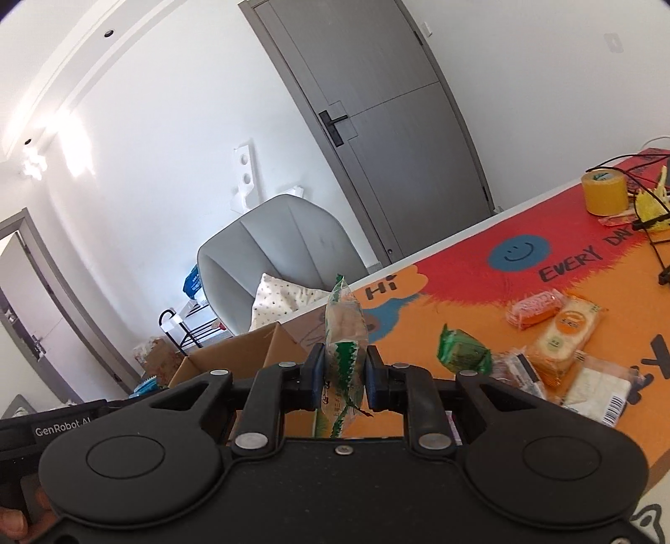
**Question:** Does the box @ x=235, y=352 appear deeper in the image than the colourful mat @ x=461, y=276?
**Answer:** No.

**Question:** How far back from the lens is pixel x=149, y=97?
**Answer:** 1.52 m.

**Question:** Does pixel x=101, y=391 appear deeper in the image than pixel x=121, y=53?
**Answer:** Yes.

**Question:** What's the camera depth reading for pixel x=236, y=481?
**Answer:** 0.04 m.

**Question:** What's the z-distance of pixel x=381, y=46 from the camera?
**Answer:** 1.47 m.

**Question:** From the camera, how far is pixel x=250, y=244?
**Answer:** 0.95 m.

